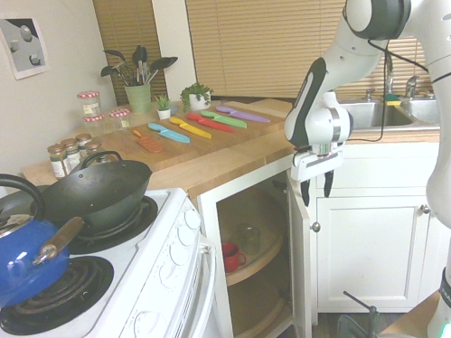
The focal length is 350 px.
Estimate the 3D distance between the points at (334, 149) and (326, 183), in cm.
12.5
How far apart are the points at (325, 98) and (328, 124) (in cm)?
9.7
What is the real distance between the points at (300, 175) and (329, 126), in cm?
19.5
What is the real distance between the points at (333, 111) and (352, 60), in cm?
20.2
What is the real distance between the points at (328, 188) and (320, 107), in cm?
29.4
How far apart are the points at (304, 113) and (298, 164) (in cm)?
20.6
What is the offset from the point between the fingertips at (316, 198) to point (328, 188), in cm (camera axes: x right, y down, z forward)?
3.8, -3.1, 0.4
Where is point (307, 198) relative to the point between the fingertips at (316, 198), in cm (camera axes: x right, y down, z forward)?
-3.5, -0.6, -4.3
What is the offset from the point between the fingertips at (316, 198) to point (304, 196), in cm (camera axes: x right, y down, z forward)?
-4.5, -1.0, -3.2
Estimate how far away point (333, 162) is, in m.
1.103
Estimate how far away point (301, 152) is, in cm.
103.0
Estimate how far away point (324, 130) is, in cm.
90.5
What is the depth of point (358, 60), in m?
0.734
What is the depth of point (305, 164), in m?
1.035
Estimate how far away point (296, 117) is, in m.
0.884
